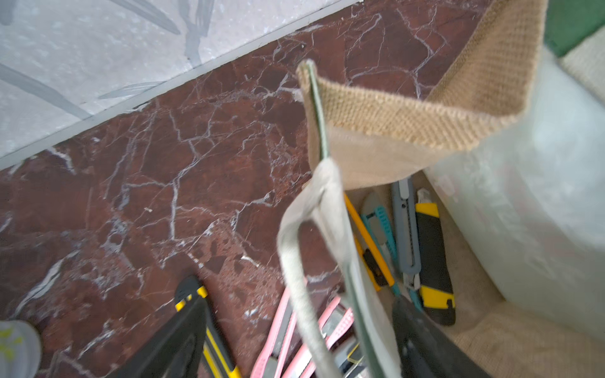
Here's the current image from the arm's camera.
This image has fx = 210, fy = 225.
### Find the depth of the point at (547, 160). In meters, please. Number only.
0.134

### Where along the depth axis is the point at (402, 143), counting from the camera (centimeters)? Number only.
11.5

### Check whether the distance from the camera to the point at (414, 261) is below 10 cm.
No.

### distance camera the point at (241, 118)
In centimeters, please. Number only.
33.0

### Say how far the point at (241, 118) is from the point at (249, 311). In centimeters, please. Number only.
26.4

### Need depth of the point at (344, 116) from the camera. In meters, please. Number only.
0.102

